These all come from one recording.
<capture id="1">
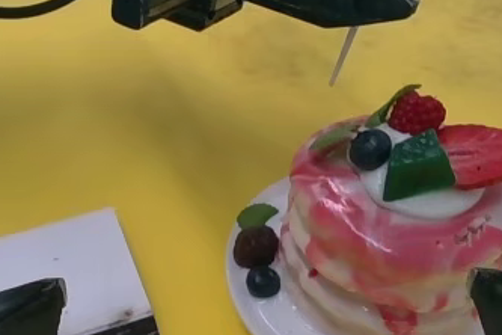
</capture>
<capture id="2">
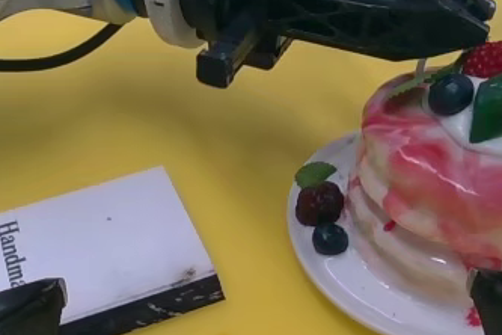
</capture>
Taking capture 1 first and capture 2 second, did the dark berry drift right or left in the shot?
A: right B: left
A
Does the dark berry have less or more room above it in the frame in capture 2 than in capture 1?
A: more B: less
B
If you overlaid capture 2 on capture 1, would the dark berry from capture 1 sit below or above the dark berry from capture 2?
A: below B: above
A
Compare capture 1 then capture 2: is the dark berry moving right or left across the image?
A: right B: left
A
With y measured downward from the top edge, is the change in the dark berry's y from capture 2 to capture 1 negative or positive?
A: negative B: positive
B
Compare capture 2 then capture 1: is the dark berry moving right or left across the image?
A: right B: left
B
